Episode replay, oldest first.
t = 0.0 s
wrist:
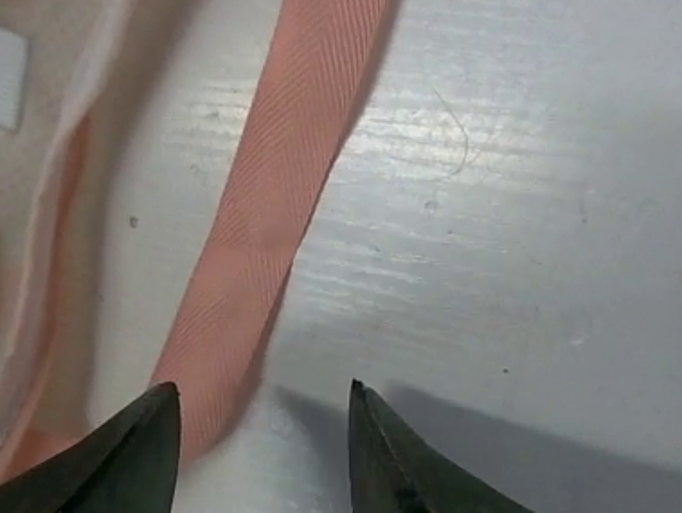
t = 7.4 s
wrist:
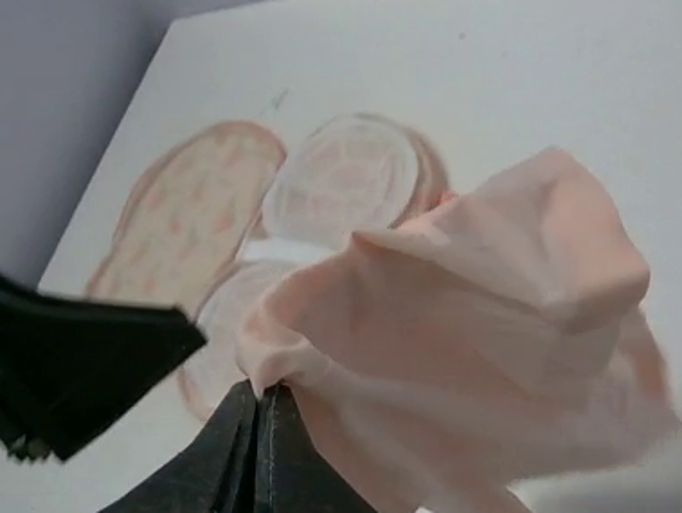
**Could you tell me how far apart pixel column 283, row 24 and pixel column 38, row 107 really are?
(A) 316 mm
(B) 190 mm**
A

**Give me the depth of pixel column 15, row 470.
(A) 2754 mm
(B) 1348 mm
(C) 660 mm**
C

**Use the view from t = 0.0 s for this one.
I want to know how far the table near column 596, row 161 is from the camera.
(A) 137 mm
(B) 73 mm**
A

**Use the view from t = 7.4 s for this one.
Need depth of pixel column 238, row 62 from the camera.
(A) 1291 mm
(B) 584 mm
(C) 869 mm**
C

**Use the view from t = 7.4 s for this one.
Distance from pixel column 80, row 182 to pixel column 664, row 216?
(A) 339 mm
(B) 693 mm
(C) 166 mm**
B

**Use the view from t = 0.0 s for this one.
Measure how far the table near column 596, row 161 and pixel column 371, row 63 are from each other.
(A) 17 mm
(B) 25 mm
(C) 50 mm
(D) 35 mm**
C

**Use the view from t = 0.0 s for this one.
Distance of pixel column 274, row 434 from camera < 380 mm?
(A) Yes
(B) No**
A

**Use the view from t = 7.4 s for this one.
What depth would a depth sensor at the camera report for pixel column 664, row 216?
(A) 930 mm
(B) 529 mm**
B

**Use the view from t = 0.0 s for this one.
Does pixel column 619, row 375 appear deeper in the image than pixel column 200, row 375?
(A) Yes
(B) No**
B

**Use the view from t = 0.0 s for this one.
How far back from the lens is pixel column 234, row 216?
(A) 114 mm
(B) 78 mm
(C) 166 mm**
C

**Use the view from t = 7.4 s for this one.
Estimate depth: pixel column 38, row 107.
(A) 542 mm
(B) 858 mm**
B

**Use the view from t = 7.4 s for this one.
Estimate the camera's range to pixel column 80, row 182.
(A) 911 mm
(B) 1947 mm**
A

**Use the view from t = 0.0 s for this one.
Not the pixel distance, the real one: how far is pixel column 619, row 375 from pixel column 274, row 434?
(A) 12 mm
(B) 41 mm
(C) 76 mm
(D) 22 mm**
C

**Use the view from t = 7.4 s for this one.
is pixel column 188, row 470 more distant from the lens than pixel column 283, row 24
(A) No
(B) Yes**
A

